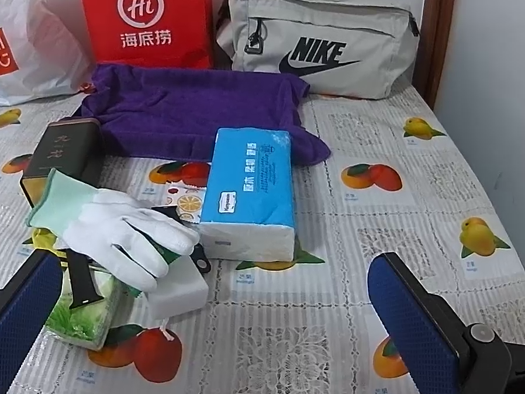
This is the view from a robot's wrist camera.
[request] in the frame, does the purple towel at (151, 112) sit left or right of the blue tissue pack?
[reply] Left
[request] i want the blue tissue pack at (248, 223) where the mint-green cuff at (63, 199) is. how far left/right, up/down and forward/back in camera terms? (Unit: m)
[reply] Left by 0.192 m; up by 0.013 m; forward by 0.039 m
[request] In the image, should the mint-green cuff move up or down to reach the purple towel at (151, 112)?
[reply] Up
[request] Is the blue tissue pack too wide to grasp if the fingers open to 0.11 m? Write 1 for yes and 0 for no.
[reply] 0
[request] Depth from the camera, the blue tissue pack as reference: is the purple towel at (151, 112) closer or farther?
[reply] Farther
